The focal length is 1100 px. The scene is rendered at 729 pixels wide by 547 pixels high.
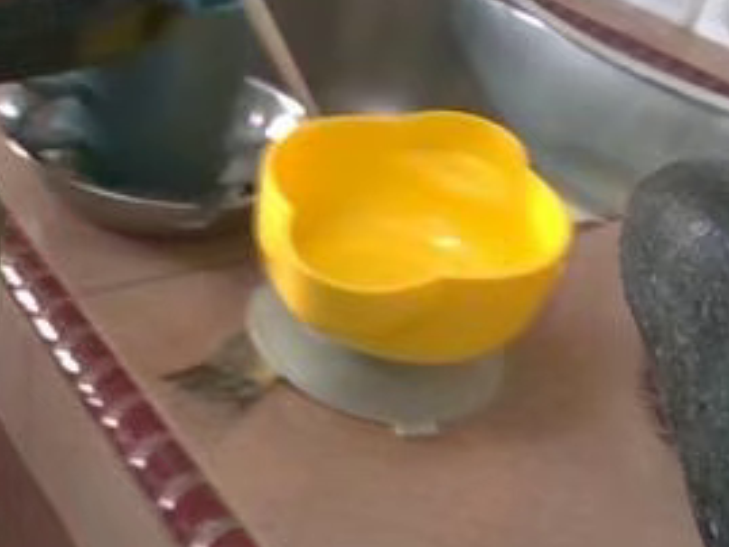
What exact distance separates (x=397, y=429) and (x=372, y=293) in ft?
0.22

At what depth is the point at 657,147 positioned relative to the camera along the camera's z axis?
758 millimetres

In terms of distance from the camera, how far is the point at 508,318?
36.7 cm

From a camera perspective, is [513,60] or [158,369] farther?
[513,60]

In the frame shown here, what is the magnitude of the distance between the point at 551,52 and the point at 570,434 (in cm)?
47.1

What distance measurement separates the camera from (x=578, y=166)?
2.675ft

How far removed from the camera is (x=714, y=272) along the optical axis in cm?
8.7

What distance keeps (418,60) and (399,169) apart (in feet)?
1.61

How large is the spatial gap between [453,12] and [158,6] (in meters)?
0.58

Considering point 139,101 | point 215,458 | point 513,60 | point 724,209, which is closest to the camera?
point 724,209

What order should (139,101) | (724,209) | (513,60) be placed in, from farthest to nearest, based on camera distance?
(513,60) > (139,101) > (724,209)

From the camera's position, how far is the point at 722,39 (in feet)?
2.62

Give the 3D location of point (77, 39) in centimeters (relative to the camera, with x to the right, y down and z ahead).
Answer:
(-8.6, -7.0, 31.3)

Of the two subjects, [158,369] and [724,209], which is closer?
[724,209]

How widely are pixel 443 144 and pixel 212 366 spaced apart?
0.432ft

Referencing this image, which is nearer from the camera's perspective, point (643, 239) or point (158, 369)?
point (643, 239)

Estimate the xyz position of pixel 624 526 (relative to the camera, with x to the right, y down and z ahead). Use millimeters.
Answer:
(80, 77, 362)

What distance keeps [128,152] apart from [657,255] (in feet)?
1.19

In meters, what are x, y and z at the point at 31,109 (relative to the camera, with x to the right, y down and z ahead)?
(-0.136, -0.066, 0.429)

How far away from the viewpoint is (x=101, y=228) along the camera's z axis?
449 millimetres

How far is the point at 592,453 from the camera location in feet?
1.28

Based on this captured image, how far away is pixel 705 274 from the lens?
8.9 cm

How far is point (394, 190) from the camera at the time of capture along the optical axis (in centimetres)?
43.5
